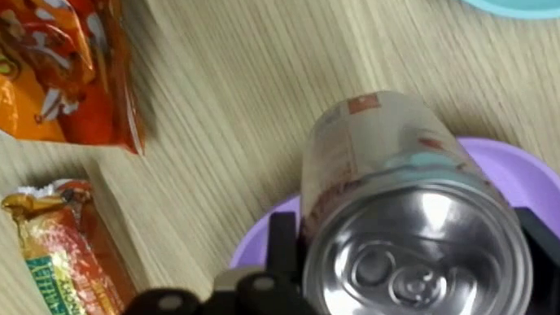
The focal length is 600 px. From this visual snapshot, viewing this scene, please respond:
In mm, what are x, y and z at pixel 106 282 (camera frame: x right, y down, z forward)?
(-90, 65, 309)

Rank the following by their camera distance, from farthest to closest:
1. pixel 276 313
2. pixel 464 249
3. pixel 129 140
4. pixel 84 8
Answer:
pixel 129 140 > pixel 84 8 > pixel 464 249 > pixel 276 313

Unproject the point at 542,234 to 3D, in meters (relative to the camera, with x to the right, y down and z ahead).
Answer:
(0.065, 0.019, 0.146)

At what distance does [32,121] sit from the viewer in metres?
0.253

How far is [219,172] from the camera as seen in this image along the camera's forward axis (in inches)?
12.39

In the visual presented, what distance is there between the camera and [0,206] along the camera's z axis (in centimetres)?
32.1

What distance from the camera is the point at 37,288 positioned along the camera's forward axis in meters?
0.339

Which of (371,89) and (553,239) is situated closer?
(553,239)

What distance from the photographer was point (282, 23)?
0.289m

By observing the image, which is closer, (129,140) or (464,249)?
(464,249)

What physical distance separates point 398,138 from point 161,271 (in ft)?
0.720

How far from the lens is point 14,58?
0.773ft

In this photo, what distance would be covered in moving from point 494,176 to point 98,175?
0.207m

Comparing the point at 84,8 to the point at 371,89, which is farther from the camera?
the point at 371,89

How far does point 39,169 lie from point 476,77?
8.98 inches

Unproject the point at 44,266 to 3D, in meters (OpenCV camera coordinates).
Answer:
(-0.118, 0.055, 0.300)

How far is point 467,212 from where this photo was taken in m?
0.130

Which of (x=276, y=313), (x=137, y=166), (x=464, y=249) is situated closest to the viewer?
(x=276, y=313)

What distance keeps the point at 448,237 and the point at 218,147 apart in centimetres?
19.3

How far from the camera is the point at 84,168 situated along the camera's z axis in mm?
314

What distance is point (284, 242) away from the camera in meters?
0.144
